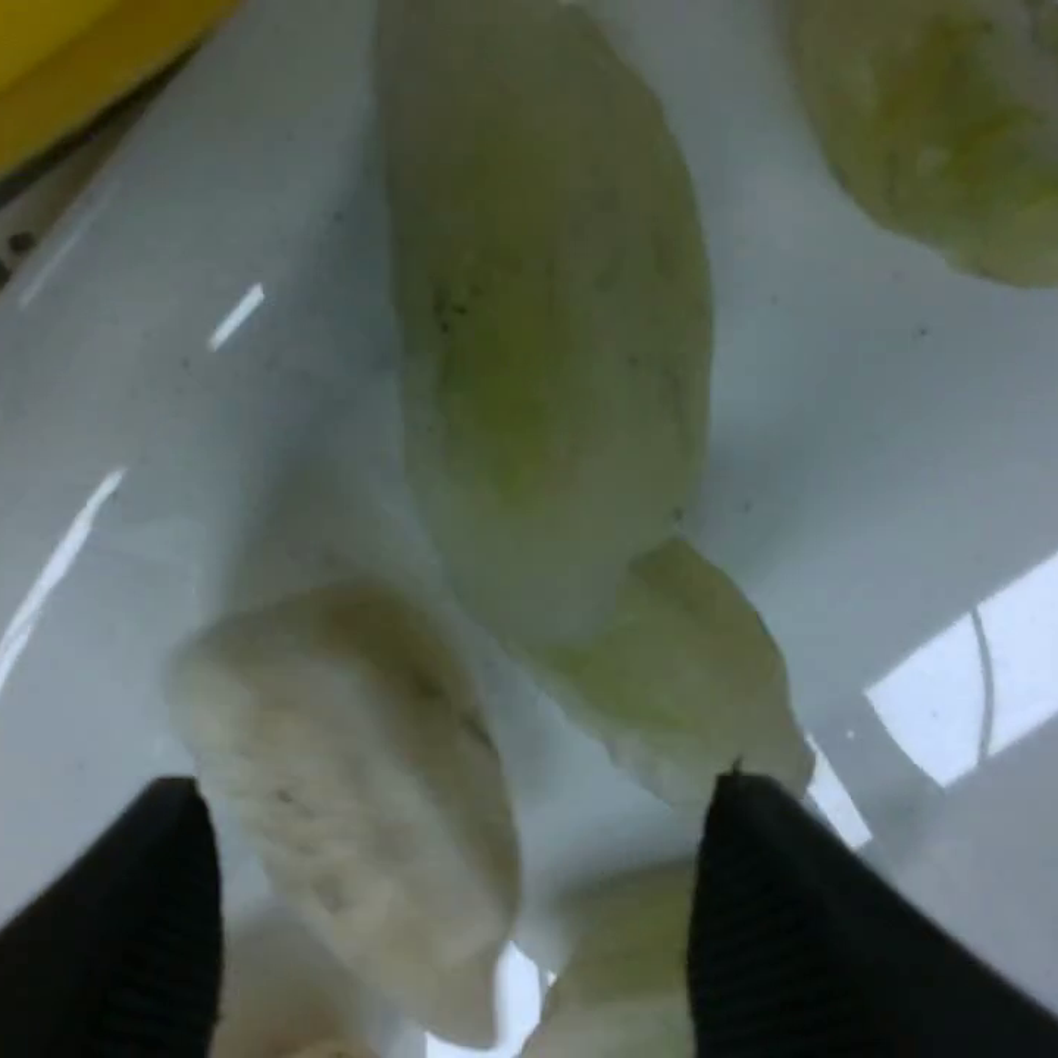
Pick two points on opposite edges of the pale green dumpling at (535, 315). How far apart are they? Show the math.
Actual size: about 3.0 cm
Edge pixels: (401, 326), (711, 303)
Size in the image = sqrt((711 - 401)^2 + (326 - 303)^2) = 311 px
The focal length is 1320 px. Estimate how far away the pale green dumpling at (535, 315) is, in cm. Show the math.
Depth = focal length * actual size / size in the image = 1320 * 3.0 / 311 = 12.7 cm
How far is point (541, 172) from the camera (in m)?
0.118
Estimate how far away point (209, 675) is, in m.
0.146
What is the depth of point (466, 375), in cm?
12.5
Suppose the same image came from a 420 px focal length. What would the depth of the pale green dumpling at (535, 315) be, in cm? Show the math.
Depth = focal length * actual size / size in the image = 420 * 3.0 / 311 = 4.1 cm
